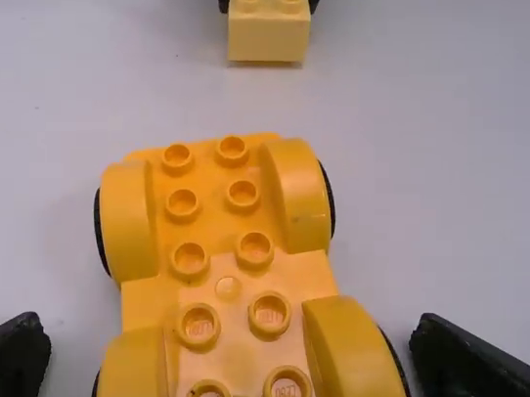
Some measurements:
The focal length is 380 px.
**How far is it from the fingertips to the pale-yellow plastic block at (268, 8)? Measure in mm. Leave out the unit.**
126

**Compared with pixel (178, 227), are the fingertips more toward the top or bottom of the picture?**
bottom

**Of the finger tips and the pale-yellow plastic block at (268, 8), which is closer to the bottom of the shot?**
the finger tips

